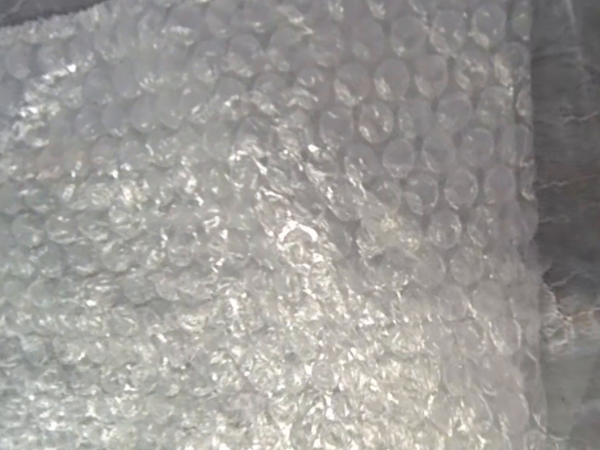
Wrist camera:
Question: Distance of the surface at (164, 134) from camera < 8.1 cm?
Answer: No.

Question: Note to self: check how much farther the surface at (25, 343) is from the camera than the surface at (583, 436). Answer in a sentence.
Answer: The range offset of the surface at (25, 343) beyond the surface at (583, 436) is 6 cm.

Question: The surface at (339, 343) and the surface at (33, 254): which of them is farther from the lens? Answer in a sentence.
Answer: Seen from the camera, of the surface at (339, 343) and the surface at (33, 254) the further one is the surface at (33, 254).

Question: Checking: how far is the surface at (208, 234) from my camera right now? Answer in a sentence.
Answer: Seen from the camera, the surface at (208, 234) lies at a depth of 18 cm.

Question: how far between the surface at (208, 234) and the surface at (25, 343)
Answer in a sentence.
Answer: The direct distance between the surface at (208, 234) and the surface at (25, 343) works out to 8 cm.

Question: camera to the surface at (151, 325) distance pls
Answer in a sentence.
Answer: The estimated depth of the surface at (151, 325) from the camera is 19 cm.

